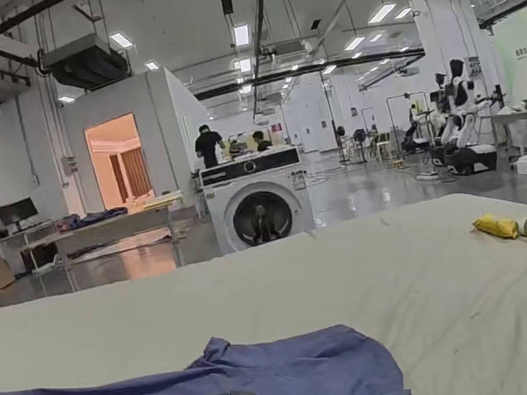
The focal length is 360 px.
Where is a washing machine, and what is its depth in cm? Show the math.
Pixel: (256, 195)
Edges: (209, 212), (306, 184)
Apparent size = √((306 − 209)² + (212 − 184)²) = 101 px
Actual size ≈ 59.3 cm
Distance from the camera = focal length × actual size ÷ apparent size = 360 × 59.3 ÷ 101 = 211.4 cm
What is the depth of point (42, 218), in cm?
631.5
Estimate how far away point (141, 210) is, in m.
1.91
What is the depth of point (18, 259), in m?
5.60
